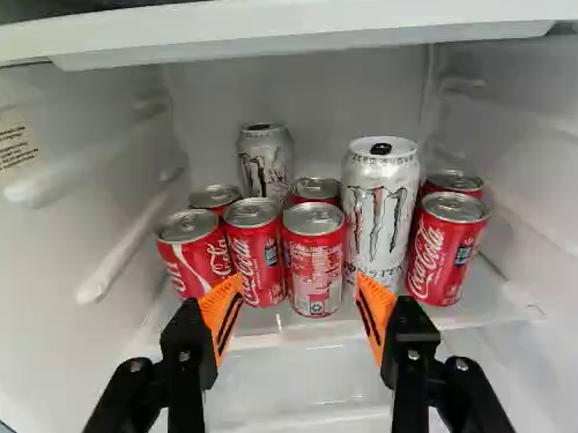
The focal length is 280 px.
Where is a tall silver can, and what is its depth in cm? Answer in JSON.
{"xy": [382, 170], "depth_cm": 21.0}
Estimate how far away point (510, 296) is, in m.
0.285
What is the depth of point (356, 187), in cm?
22.5
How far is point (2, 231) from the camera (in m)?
0.150
